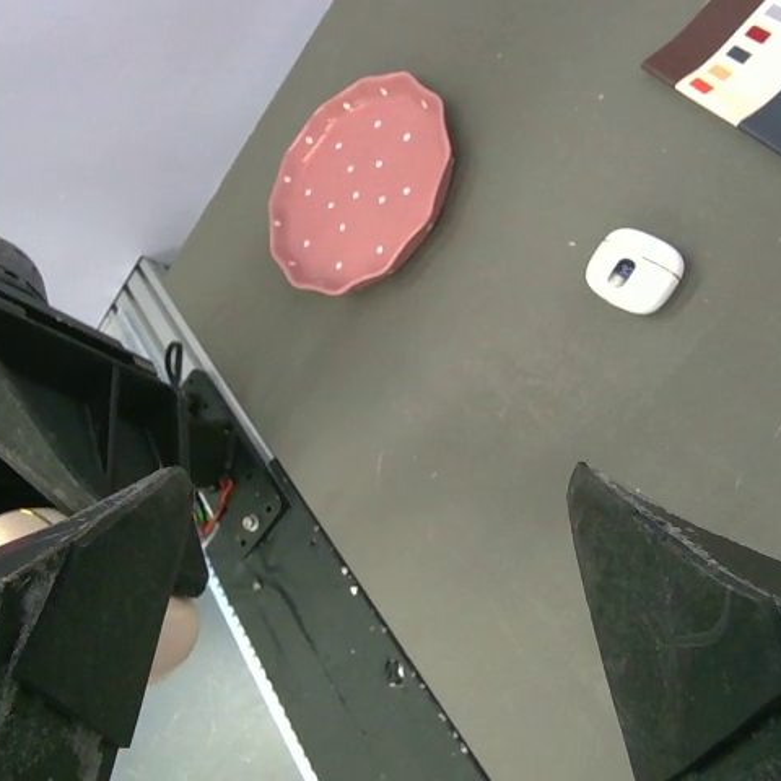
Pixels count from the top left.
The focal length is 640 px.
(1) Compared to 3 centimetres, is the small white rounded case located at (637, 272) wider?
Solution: yes
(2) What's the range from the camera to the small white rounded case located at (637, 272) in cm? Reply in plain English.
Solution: Measured from the camera, the small white rounded case located at (637, 272) is 37.3 centimetres away.
